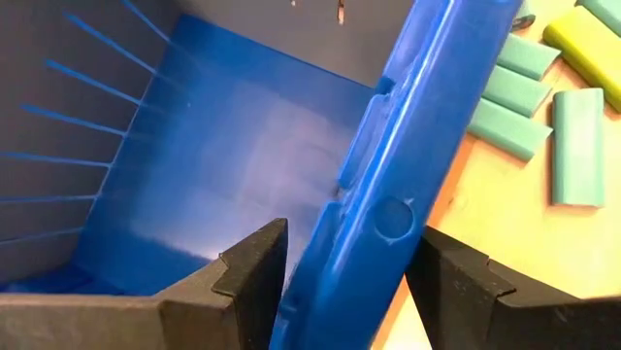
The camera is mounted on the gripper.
- Which one is closer to the lens, the spot at (492, 281) or the spot at (528, 180), in this image?
- the spot at (492, 281)
- How far does the camera sit from the spot at (392, 209)?
- around 7.2 centimeters
- If I'm looking through this camera, how far away is the spot at (22, 151)?
- around 20.8 centimeters
